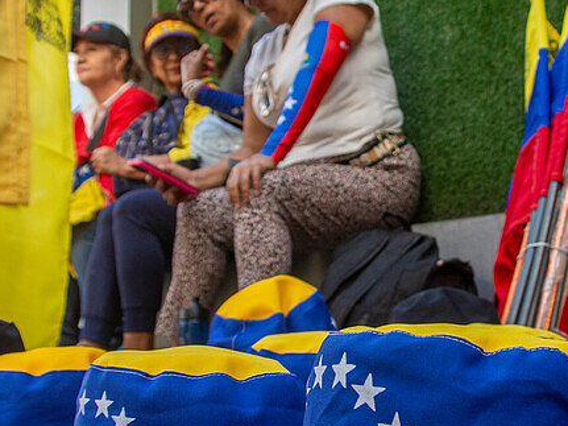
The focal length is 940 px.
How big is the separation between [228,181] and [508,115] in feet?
2.64

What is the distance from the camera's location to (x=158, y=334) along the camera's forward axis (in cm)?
273

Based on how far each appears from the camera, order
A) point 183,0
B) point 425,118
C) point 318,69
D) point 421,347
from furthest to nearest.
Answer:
point 183,0
point 425,118
point 318,69
point 421,347

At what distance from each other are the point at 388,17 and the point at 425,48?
10.4 inches

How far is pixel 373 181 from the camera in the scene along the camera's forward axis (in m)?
2.54

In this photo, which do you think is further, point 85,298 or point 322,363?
point 85,298

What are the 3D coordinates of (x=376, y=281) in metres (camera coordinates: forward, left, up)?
(2.27, -0.23, -0.17)

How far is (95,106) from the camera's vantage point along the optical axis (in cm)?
404

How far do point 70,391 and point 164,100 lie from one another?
223cm

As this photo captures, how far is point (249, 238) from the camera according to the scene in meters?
2.48

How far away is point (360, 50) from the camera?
2.63 meters

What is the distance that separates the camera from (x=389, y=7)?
3176mm

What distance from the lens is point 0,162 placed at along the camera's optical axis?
104 inches

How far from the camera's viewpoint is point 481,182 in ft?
8.80

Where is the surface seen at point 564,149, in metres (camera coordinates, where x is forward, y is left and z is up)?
(2.15, -0.66, 0.15)

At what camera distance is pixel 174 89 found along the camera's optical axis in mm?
3517

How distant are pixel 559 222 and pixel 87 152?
6.64 ft

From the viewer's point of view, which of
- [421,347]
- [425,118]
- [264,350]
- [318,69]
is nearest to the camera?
[421,347]

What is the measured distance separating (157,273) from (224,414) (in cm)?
188

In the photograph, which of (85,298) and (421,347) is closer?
(421,347)

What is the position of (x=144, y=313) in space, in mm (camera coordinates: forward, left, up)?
(2719, 389, -285)

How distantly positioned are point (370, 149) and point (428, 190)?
1.23 ft
